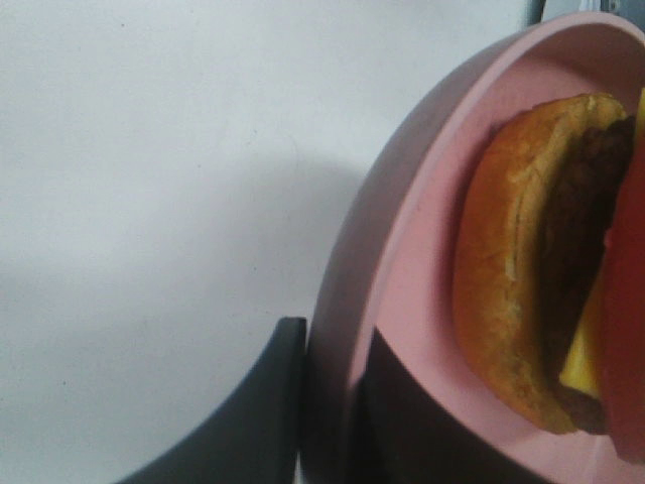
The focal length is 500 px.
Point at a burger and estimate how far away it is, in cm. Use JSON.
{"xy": [549, 274], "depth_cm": 13.0}
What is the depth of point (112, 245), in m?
0.25
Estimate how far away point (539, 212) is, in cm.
13.1
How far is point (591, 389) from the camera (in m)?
0.11
